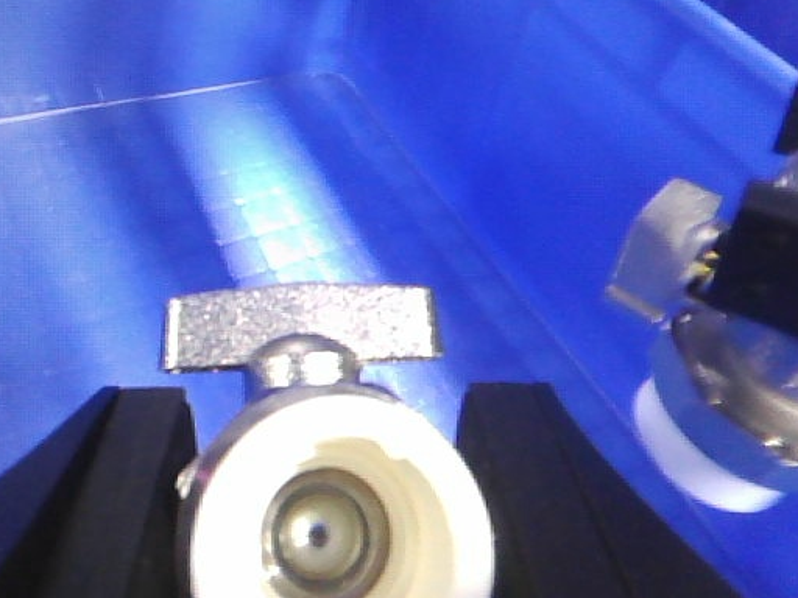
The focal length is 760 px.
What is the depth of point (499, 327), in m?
0.35
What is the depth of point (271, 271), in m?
0.35
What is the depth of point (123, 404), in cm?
9.9
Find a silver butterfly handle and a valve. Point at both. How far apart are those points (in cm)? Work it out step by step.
Silver butterfly handle: pixel (300, 327), depth ~ 10.4 cm
Valve: pixel (332, 514), depth ~ 8.9 cm
Difference in the image plane ~ 2.0 cm
Depth difference = 10.4 - 8.9 = 1.5 cm
Straight-line distance = sqrt(difference in the image plane**2 + depth difference**2) = sqrt(2.0**2 + 1.5**2) = 2.5 cm
